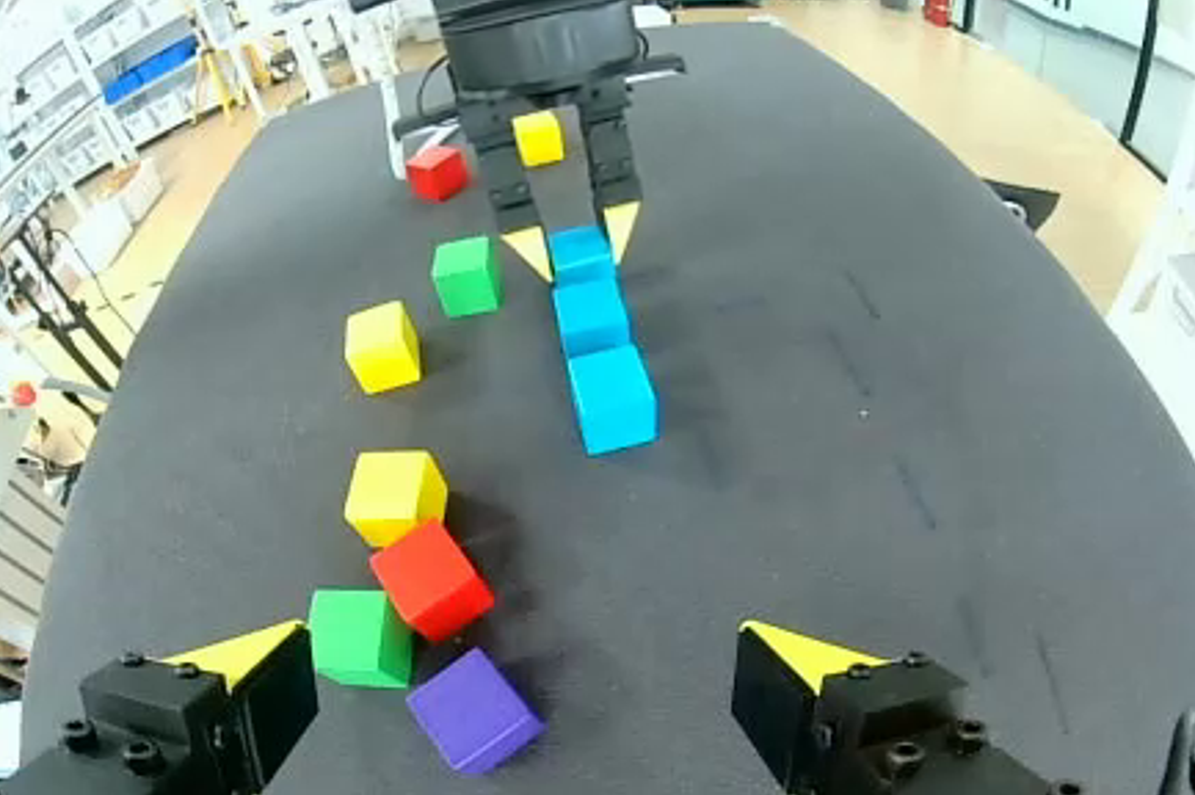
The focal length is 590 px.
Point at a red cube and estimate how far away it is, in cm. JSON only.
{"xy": [431, 583], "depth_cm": 19.2}
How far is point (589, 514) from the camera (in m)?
0.232
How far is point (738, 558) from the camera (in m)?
0.209
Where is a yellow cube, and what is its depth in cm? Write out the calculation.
Location: (382, 351)
Opposite edges: (372, 309), (391, 387)
Size in the image = √((391 − 372)² + (387 − 309)²) = 80 px
Physical size ≈ 4.0 cm
Distance = focal length × physical size ÷ size in the image = 590 × 4.0 ÷ 80 = 29.5 cm
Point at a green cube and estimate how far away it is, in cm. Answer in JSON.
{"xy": [357, 633], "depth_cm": 18.4}
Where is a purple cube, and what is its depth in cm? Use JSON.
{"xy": [467, 710], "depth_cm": 16.3}
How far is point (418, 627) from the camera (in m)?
0.192
